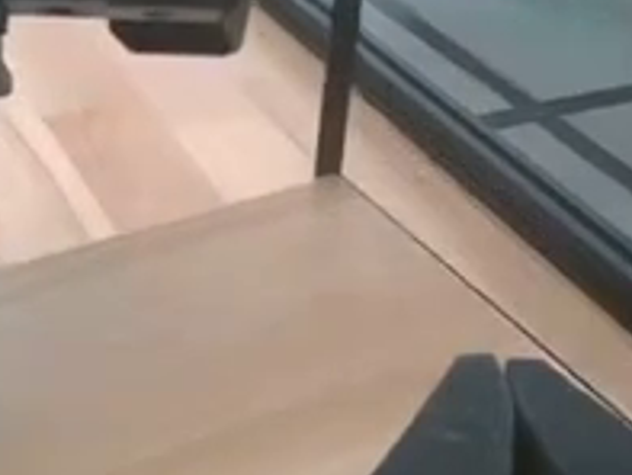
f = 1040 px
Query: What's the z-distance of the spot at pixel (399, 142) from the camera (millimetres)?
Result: about 465 mm
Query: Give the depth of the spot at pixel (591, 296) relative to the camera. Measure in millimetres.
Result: about 371 mm
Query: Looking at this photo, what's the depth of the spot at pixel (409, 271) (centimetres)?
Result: about 31.6 cm
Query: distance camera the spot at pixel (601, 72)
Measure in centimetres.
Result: about 238.2 cm
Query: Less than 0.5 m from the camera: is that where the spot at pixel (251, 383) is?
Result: yep
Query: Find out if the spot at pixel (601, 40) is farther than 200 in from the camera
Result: nope
